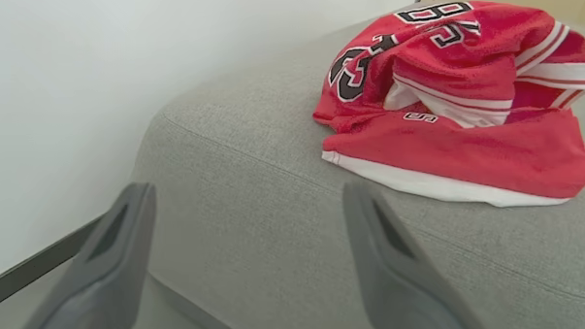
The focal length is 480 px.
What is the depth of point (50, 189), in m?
0.70
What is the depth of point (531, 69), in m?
0.39
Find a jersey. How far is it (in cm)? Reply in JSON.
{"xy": [455, 82], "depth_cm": 38.5}
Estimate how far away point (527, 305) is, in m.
0.35
